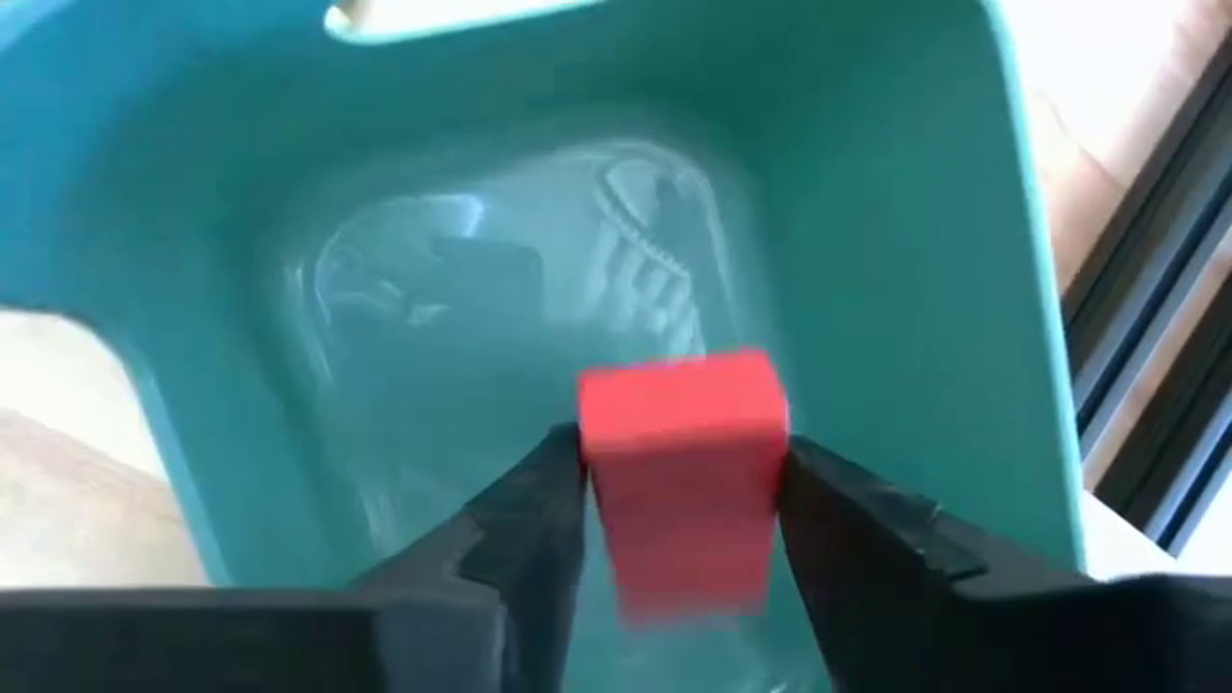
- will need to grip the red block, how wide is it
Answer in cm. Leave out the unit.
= 2.9
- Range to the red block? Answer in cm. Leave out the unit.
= 9.2
